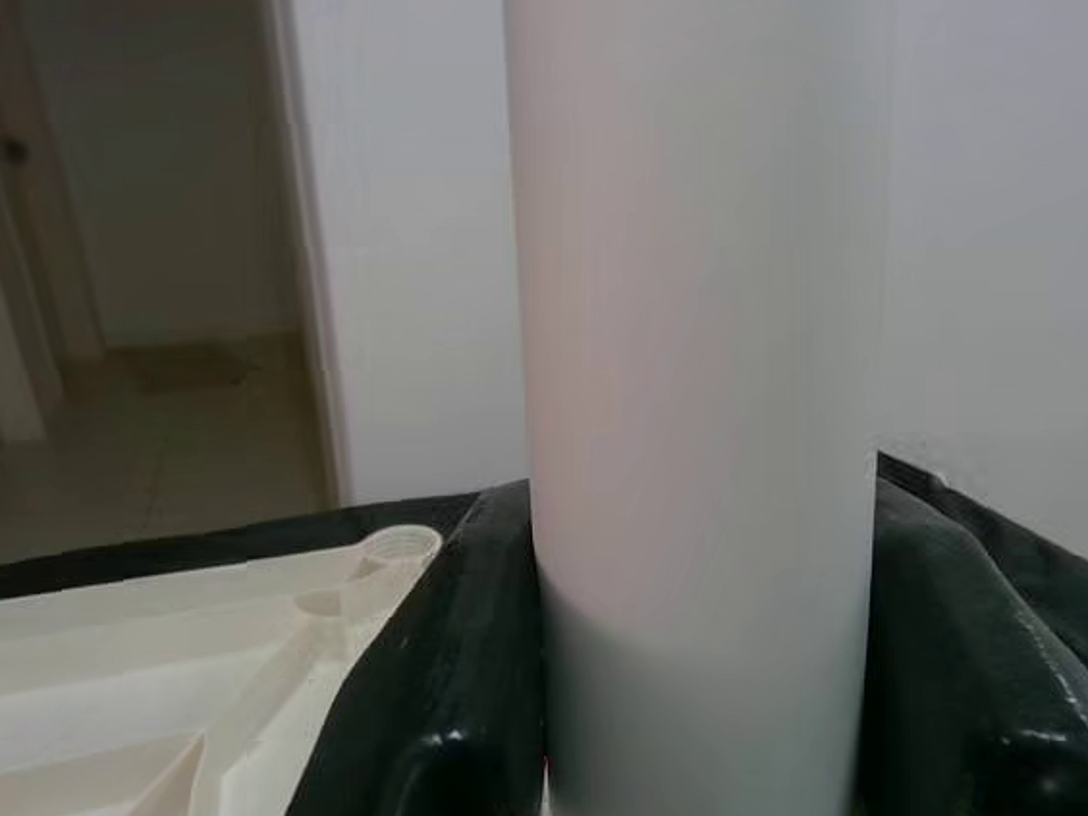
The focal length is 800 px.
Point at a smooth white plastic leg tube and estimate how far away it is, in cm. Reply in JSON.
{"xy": [701, 172], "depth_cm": 5.9}
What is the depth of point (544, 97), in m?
0.06
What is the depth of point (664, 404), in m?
0.06
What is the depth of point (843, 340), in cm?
6.3
